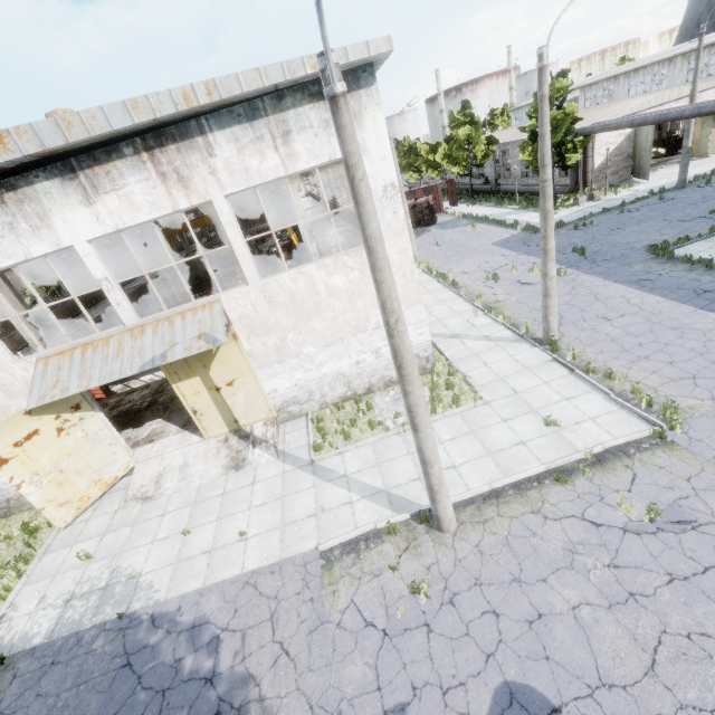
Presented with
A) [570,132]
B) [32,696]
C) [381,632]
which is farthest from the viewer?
[570,132]

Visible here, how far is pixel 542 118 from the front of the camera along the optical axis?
10.1m

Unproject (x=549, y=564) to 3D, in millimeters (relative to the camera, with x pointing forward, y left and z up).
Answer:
(7105, -3808, -4119)

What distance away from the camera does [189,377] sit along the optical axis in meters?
12.4

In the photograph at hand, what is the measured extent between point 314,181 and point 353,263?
128 ft

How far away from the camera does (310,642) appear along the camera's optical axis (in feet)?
23.3

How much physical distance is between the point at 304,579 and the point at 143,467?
854cm

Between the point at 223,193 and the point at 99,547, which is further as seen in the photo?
the point at 99,547

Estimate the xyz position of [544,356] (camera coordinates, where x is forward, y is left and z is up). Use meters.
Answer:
(12.76, -6.68, 0.02)

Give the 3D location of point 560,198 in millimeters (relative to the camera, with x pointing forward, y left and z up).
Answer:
(31891, -18088, 14201)

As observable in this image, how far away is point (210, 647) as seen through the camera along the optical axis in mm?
7559

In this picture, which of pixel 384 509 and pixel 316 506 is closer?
pixel 384 509

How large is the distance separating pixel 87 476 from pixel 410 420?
11.8 m

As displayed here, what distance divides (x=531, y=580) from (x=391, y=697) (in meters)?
3.27

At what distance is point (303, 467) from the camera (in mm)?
11461

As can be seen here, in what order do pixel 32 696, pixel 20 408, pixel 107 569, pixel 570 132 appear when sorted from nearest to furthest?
pixel 32 696 < pixel 107 569 < pixel 20 408 < pixel 570 132

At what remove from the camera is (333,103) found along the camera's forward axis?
175 inches

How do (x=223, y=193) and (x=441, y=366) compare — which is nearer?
(x=223, y=193)

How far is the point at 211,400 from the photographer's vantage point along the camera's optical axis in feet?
42.5

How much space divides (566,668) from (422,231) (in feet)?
115

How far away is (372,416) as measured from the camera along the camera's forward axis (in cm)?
1273

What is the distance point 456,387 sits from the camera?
491 inches

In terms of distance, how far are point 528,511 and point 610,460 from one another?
2482mm
